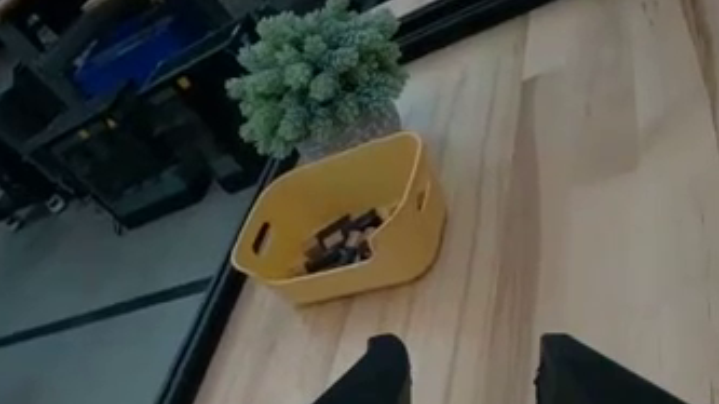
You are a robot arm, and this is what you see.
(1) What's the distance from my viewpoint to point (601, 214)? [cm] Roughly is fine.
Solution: 42 cm from the camera.
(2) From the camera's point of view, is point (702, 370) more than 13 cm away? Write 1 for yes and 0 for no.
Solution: 1
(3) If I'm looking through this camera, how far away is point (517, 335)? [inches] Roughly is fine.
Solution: Close to 15 in.
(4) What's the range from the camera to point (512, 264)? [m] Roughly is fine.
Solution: I'd say 0.44 m.
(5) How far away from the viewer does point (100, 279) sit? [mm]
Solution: Point (100, 279) sits about 2975 mm away.
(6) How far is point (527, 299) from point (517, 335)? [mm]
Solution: About 26 mm.
